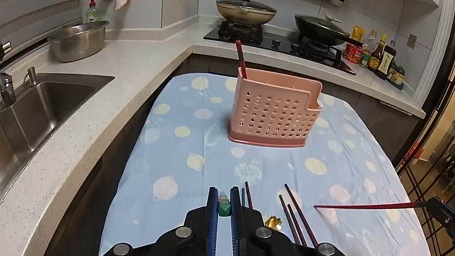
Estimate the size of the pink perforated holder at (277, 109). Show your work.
Physical span ≈ 15.9 cm
Edges: (270, 146), (282, 74)
Span in the image = √((282 − 270)² + (146 − 74)²) = 73 px
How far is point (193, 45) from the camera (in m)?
0.767
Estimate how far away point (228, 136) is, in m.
0.444
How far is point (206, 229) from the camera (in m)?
0.077
